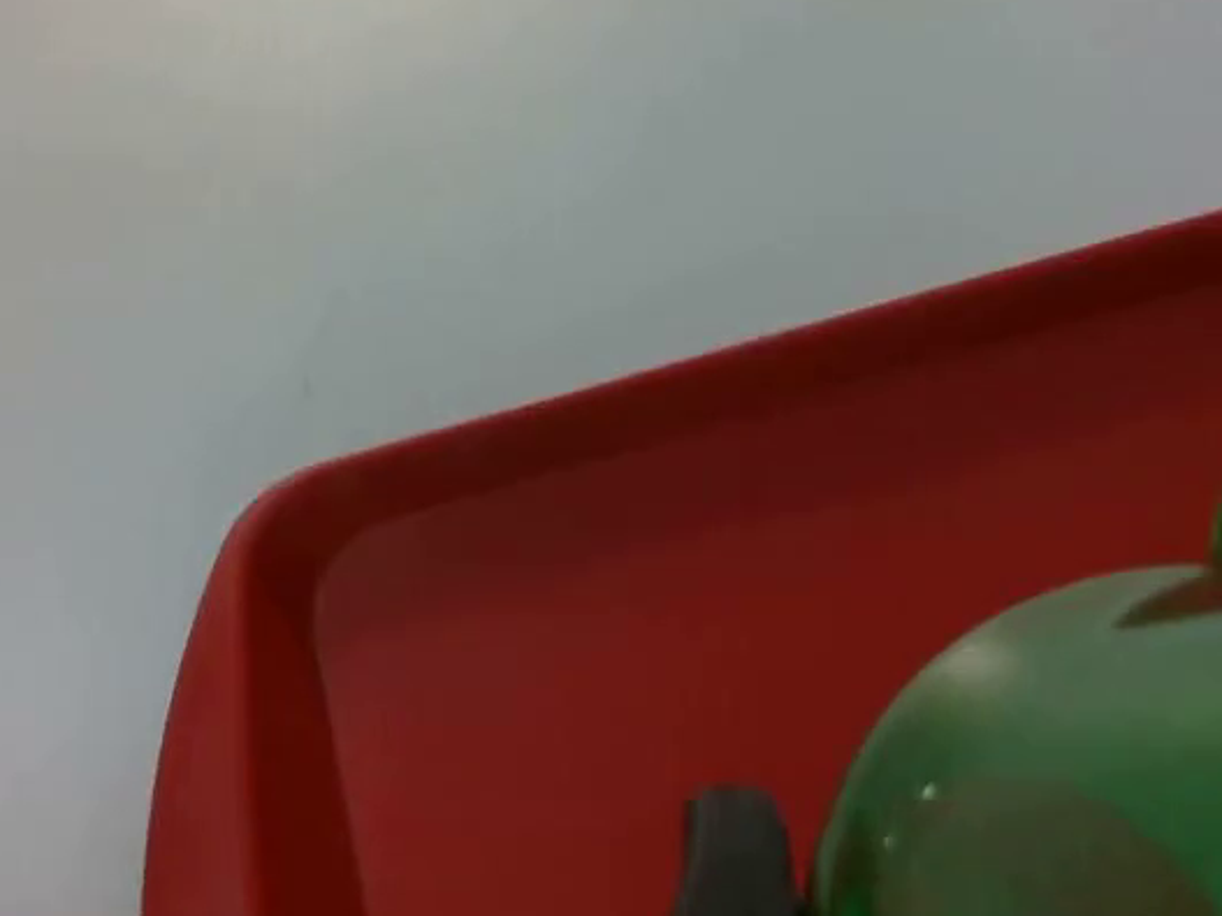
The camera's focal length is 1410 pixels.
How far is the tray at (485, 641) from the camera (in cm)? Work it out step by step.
Actual size ≈ 21.1 cm
Opposite edges: (152, 833), (1206, 532)
Size in the image = √((1206 - 152)² + (833 - 532)²) = 1096 px
Distance = focal length × actual size / size in the image = 1410 × 21.1 / 1096 = 27.1 cm
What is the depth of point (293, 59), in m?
0.38
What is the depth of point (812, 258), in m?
0.33
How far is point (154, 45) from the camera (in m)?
0.38
